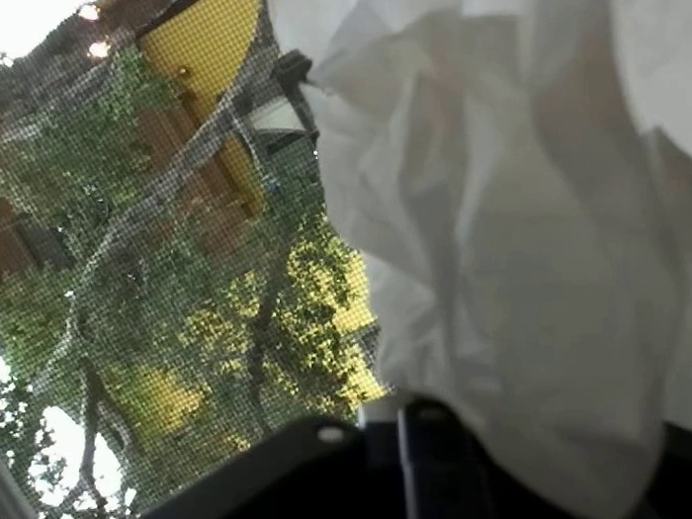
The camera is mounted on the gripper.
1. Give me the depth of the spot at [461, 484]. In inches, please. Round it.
4 inches
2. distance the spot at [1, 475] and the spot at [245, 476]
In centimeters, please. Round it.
16 centimeters
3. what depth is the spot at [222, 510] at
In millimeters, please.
95 millimeters
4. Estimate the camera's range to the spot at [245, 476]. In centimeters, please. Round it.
10 centimeters
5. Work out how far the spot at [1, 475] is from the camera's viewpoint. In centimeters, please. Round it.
23 centimeters
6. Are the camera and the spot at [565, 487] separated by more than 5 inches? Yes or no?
No
